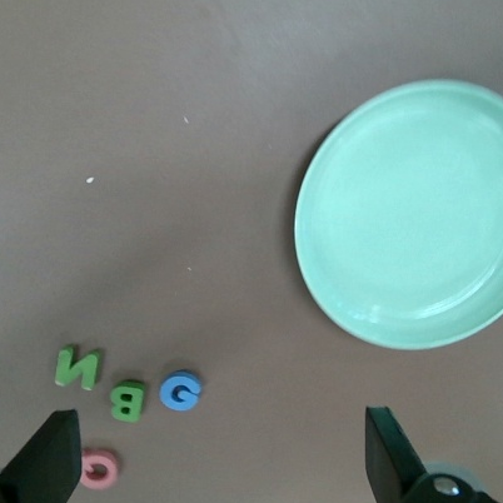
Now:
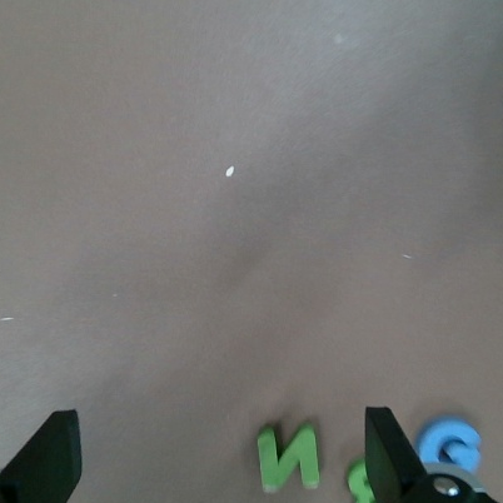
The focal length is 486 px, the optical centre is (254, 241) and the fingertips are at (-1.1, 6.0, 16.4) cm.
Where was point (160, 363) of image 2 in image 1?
[9, 285]
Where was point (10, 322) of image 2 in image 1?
out of view
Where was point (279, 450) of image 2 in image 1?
[72, 362]
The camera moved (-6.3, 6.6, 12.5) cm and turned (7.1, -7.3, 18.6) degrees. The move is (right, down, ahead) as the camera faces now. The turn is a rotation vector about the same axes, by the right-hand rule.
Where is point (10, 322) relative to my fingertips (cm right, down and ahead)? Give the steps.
Same point in image 1: out of view, so can't triangulate
Depth by eye ≈ 24.3 cm
Right of the camera = (x − centre x) × depth ÷ focal length = (10 − 254) × 24.3 ÷ 486 = -12.2 cm
Down from the camera = (y − centre y) × depth ÷ focal length = (322 − 241) × 24.3 ÷ 486 = 4.0 cm
Offset = (right, down, depth) − fingertips = (-12.2, 4.0, 24.3) − (-1.1, 6.0, 16.4) = (-11.1, -2.0, 7.9) cm
Between the fingers? no
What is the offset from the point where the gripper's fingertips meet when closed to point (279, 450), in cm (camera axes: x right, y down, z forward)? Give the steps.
Same point in image 1: (72, 362)
Lens distortion: small
Corrected for the turn = (72, 362) rotated by (-7.1, 7.3, -18.6) degrees = (190, 465)
Parallax in x = 190 − 279 = -89 px
Pixels from centre = 190 − 254 = -64 px
Depth = (focal length × move right − pixels from centre × move ahead) ÷ parallax = (486 × (-6.3) − (-64) × 12.5) ÷ (-89) = (-3061.8 − (-800)) ÷ (-89) = -2261.8 ÷ (-89) = 25.4 cm
Right of the camera = (x − centre x) × depth ÷ focal length = (279 − 254) × 25.4 ÷ 486 = 1.3 cm
Down from the camera = (y − centre y) × depth ÷ focal length = (450 − 241) × 25.4 ÷ 486 = 10.9 cm
Offset = (right, down, depth) − fingertips = (1.3, 10.9, 25.4) − (-1.1, 6.0, 16.4) = (2.4, 4.9, 9.0) cm
Between the fingers? no
